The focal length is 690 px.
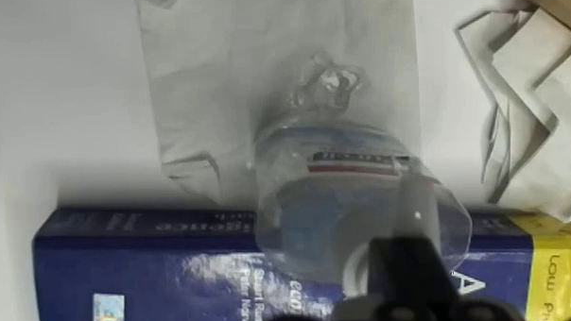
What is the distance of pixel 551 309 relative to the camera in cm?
30.0

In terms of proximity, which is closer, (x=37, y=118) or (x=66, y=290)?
(x=66, y=290)

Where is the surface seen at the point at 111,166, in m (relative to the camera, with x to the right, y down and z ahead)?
(-0.081, 0.003, 0.323)

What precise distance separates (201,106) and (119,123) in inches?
1.53

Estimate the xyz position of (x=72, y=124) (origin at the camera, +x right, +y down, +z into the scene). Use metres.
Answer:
(-0.097, -0.016, 0.317)

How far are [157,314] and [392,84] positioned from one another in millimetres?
146

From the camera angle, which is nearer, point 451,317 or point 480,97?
point 451,317

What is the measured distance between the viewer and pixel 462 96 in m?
0.320

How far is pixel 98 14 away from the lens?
30.5 centimetres

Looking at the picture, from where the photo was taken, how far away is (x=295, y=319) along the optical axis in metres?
0.120

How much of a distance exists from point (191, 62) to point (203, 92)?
1.4 cm

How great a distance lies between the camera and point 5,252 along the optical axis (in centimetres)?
33.3

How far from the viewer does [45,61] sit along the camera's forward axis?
0.309 metres

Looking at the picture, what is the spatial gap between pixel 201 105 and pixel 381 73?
0.268 feet

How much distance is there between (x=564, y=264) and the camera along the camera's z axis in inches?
11.61

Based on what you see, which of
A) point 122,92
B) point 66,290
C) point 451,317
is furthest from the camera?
point 122,92

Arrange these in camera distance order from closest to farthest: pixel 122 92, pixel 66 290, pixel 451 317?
pixel 451 317, pixel 66 290, pixel 122 92

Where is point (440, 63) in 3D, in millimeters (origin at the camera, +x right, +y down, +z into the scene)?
(69, -43, 316)

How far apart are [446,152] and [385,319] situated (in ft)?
0.701

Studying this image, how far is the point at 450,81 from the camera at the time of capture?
0.318 m

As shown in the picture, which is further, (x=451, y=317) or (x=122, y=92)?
(x=122, y=92)

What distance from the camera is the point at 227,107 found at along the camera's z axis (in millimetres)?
314

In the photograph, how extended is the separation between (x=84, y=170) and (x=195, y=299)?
0.273 ft
